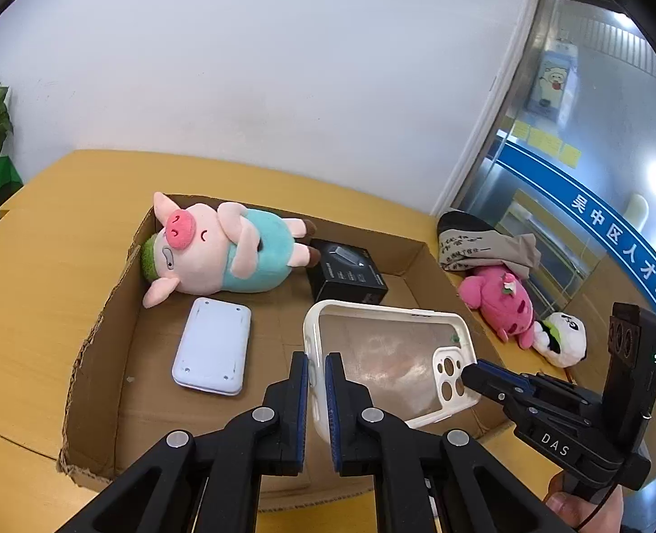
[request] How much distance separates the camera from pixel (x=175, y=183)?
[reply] 21.2in
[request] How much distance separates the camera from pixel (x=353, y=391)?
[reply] 3.6in
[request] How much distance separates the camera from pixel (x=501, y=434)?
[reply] 11.8in
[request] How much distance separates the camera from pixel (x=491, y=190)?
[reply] 37.3in
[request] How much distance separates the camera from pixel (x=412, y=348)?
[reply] 6.8in
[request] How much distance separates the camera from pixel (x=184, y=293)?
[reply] 11.0in
